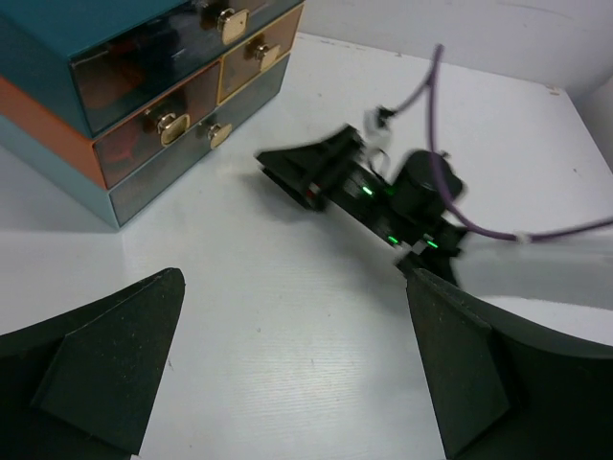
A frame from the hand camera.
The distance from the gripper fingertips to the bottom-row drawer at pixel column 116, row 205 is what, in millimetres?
306

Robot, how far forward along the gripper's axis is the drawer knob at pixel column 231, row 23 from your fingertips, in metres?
0.276

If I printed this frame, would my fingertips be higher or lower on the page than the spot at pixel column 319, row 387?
higher

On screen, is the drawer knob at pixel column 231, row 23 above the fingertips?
yes

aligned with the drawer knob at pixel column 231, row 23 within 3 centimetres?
no

